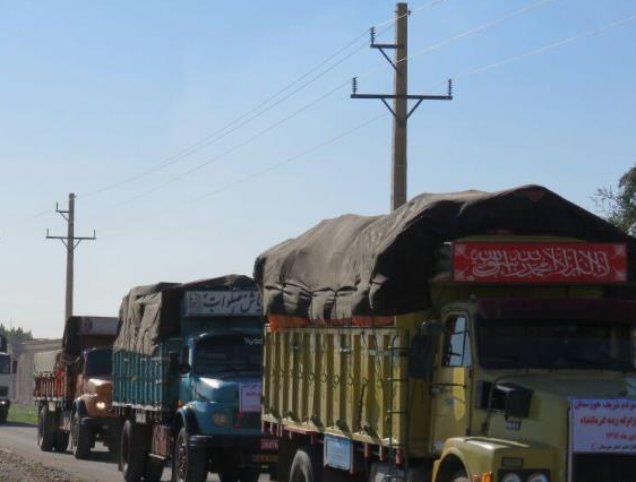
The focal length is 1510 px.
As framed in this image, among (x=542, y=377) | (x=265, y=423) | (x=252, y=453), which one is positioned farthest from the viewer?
(x=252, y=453)

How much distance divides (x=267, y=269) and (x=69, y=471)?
1119cm

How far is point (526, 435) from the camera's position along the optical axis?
1189 cm

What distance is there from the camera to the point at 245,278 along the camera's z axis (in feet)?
80.1

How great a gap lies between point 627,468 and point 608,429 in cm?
35

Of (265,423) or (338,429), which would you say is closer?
(338,429)

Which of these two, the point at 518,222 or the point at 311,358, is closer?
the point at 518,222

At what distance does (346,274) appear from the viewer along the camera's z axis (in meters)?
14.9

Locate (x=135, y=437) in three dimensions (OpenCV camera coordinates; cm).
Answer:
(-316, 340, 2602)

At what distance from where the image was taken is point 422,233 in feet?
44.2

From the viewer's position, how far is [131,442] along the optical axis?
26.1 metres

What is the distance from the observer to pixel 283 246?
18091mm

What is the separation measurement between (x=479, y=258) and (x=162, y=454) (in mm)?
12320

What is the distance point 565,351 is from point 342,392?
297 cm

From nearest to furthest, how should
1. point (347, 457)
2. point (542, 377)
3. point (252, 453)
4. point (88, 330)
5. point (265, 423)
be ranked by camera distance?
point (542, 377) → point (347, 457) → point (265, 423) → point (252, 453) → point (88, 330)

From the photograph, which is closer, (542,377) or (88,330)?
(542,377)

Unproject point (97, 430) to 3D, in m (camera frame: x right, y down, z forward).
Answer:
(-4.70, 4.05, 32.08)

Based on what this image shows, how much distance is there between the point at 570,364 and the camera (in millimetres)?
12576

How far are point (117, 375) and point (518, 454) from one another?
17825 millimetres

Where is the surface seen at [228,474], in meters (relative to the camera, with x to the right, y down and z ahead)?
(-1.42, 3.69, 23.79)

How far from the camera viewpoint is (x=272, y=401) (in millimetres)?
17696

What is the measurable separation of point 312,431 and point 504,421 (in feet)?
13.1

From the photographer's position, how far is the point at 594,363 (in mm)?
12620
